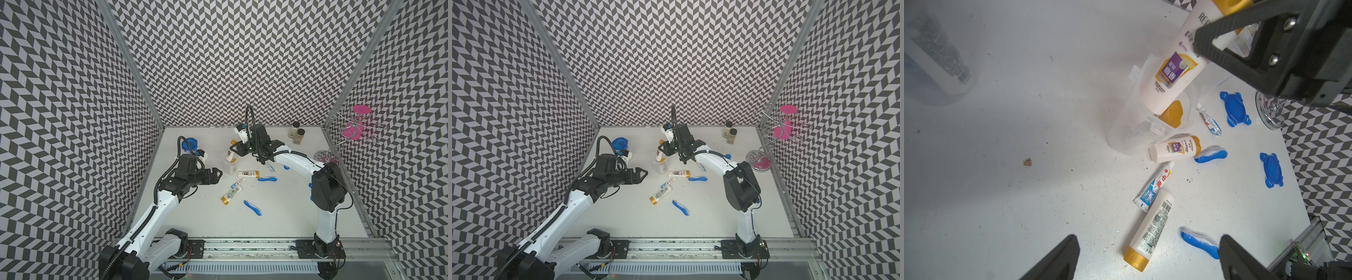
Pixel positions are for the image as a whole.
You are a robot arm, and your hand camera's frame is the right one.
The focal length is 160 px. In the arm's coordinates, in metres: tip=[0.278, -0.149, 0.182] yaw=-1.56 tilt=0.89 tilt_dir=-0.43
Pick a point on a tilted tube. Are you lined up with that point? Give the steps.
Tilted tube: pixel (1173, 72)
Going straight down, the gripper lands at: (1091, 218)
Gap right in the image ≈ 0.034 m
Gap up in the image ≈ 0.132 m
Image right, in the arm's axes = (cos(yaw), sin(yaw)) = (cos(-1.56), sin(-1.56)) = (0.011, -1.000)
Image up, in the arm's axes = (-sin(yaw), cos(yaw)) = (1.000, 0.011)
Move = gap right × image right + gap up × image up = 0.034 × (0.011, -1.000) + 0.132 × (1.000, 0.011) = (0.132, -0.033) m
Target = tip + move = (0.278, -0.149) + (0.132, -0.033) = (0.410, -0.182) m
Length of the move = √(0.132² + (-0.033)²) = 0.136 m
Lined up (within 0.02 m)? 0.136 ≥ 0.02, so no
